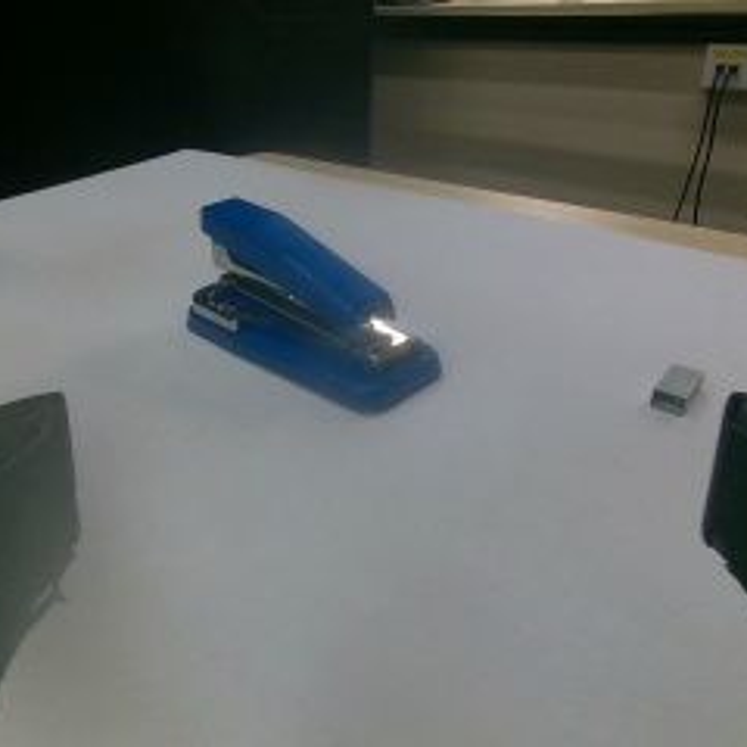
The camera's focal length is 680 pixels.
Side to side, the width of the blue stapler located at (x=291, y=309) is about 2.2 inches.
